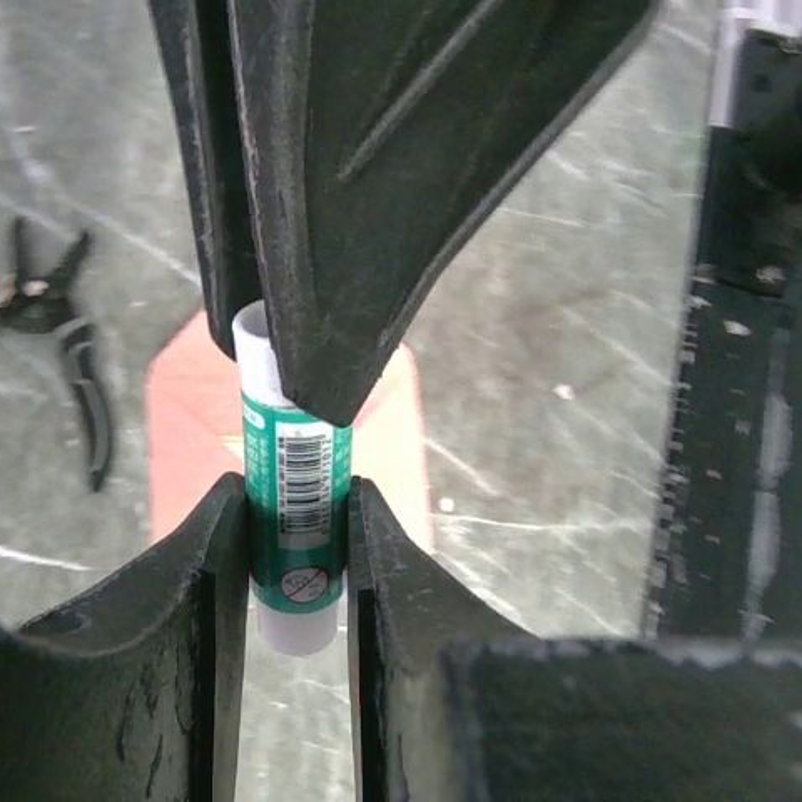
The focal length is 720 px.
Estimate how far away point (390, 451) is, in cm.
44.3
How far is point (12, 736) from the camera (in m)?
0.044
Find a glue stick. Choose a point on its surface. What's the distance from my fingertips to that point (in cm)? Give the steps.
Where the fingertips would meet: pixel (304, 490), depth ≈ 14.9 cm
Glue stick: pixel (293, 443), depth ≈ 11.9 cm
Ahead = object depth − fingertip depth = 11.9 − 14.9 = -3.0 cm
Right of the fingertips ≈ -0.1 cm
Down from the fingertips ≈ -1.1 cm
Distance = √(ahead² + right² + down²) = √((-3.0)² + (-0.1)² + (-1.1)²) = 3.2 cm
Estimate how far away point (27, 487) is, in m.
0.421
